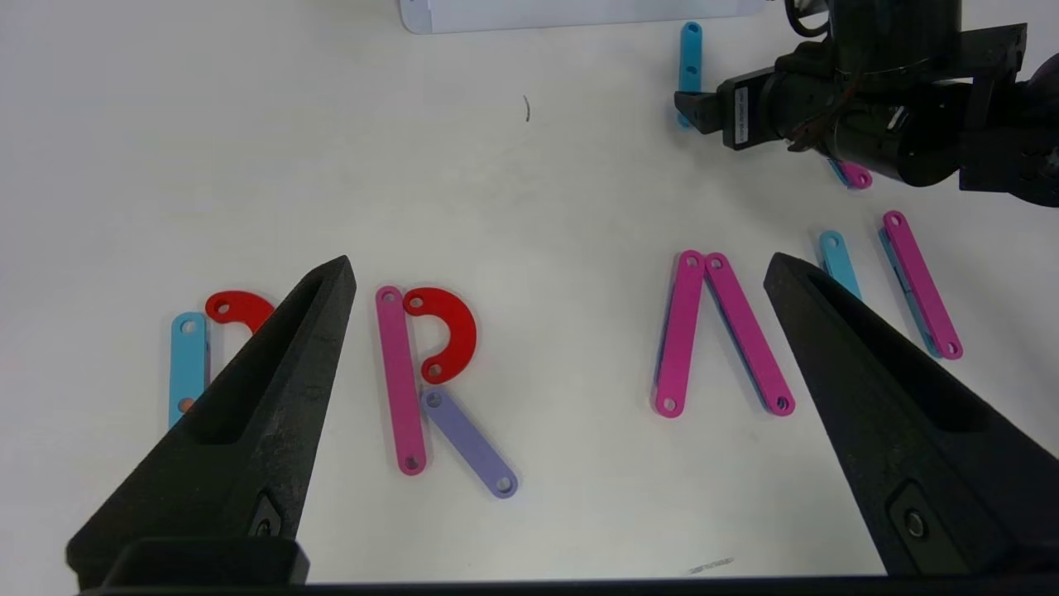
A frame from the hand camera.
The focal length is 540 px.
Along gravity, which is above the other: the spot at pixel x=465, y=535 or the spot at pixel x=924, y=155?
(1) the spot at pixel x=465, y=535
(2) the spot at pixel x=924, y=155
(2)
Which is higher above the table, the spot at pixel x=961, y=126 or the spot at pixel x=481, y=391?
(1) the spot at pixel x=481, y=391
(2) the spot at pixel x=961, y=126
(2)
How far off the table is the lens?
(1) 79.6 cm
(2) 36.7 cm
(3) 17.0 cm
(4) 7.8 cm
(2)
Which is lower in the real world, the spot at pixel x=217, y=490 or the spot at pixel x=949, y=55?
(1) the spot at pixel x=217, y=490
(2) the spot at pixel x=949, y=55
(2)
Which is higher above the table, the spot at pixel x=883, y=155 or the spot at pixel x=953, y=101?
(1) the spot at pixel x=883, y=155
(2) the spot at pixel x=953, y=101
(2)
